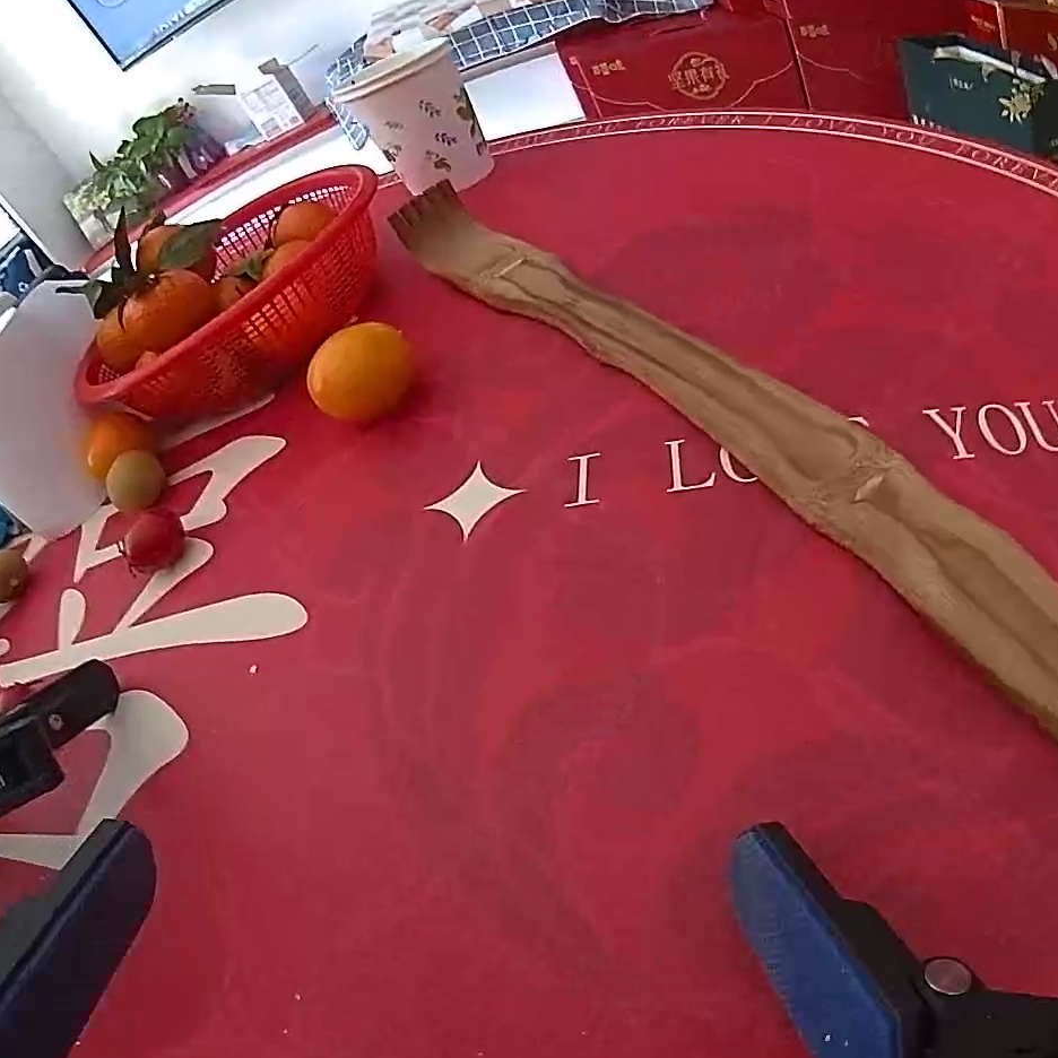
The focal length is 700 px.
(1) If the wooden back scratcher tows the orange at 361,371 behind it, which way is the pair heading in the image, right or left?
Solution: right
(2) Plotting raw top-origin pixel (x, y) centers on a standard y-up chart, which point sits nearer the chart's bottom, the orange at 361,371 or the wooden back scratcher?
Solution: the orange
(3) When the orange at 361,371 is pulled away from the wooden back scratcher, which side of the orange at 361,371 goes first, left or right?
Solution: left
(4) A scanner reads this picture one horizontal line at a time, beginning with the bottom line. Which of the wooden back scratcher or the orange at 361,371 does it reach first?
Solution: the wooden back scratcher
